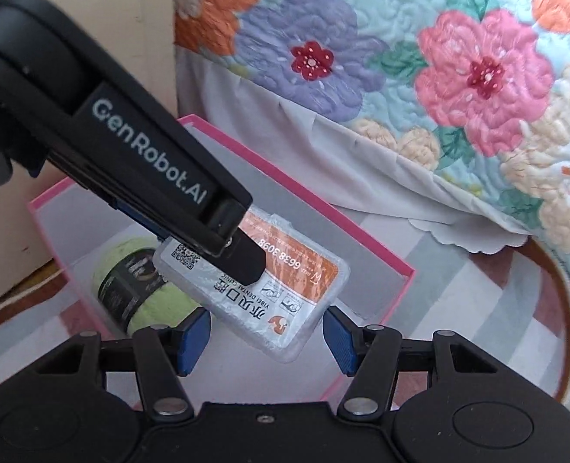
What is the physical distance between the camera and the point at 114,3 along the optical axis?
0.650 ft

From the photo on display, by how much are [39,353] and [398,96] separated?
1.558ft

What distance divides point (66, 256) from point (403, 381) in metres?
0.390

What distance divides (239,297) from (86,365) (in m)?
0.076

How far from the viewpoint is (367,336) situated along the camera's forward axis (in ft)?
0.315

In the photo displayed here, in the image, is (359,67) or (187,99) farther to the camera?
(187,99)

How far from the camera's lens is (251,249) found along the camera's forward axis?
0.432 feet

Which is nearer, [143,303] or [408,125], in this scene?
[143,303]

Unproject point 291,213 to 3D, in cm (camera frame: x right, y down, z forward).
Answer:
(0.6, -1.8, 31.6)

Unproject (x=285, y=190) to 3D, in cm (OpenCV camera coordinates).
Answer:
(0.0, -3.9, 30.3)

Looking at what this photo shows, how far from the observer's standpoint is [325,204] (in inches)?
10.99

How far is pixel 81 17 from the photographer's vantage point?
0.184 m

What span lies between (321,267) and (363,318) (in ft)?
0.703

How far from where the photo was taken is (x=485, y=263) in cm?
35.6

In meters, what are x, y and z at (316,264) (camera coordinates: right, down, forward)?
(0.014, 0.014, 0.140)

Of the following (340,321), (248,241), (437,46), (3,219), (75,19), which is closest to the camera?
(340,321)

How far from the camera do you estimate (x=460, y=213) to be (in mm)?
355

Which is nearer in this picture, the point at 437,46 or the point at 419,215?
the point at 437,46

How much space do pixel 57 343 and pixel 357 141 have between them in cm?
39.7

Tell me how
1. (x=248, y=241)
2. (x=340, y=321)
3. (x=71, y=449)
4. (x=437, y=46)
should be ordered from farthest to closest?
(x=437, y=46)
(x=248, y=241)
(x=340, y=321)
(x=71, y=449)

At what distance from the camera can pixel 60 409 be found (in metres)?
0.045

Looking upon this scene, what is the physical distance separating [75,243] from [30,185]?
3.42 inches

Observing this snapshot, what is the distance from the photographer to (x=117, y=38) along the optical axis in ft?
0.739
